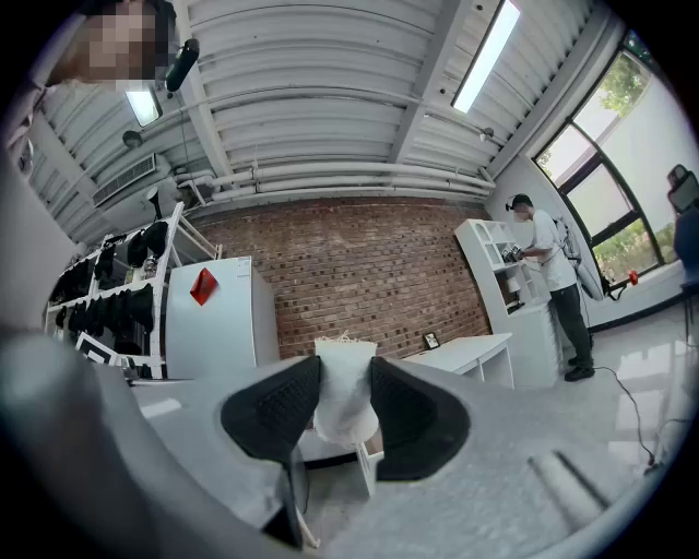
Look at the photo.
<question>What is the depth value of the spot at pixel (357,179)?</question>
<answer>The spot at pixel (357,179) lies at roughly 1.56m from the camera.</answer>
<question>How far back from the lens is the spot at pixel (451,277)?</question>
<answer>The range from the camera to the spot at pixel (451,277) is 1.63m.</answer>
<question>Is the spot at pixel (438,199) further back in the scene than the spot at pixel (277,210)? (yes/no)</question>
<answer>Yes.</answer>
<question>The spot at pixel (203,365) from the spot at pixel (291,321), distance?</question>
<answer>The actual distance between the spot at pixel (203,365) and the spot at pixel (291,321) is close to 0.75m.</answer>
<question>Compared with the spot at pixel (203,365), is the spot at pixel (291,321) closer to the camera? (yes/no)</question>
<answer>No.</answer>
